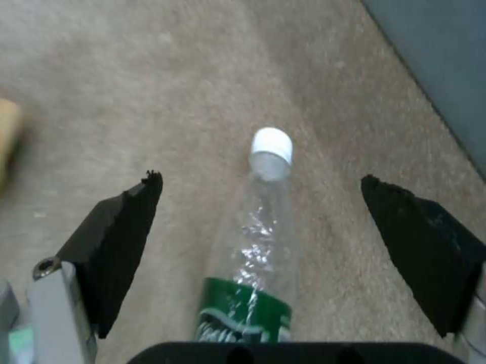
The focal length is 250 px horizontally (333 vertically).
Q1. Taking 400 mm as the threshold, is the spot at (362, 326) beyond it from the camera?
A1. no

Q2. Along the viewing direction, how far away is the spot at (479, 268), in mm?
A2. Depth: 71 mm.

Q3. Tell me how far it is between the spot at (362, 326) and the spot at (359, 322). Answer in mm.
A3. Best guess: 3 mm.

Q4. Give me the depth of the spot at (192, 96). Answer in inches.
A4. Depth: 9.4 in.

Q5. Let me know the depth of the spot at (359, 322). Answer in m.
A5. Close to 0.193 m.

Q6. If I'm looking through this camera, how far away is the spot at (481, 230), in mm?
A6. It's 219 mm away.

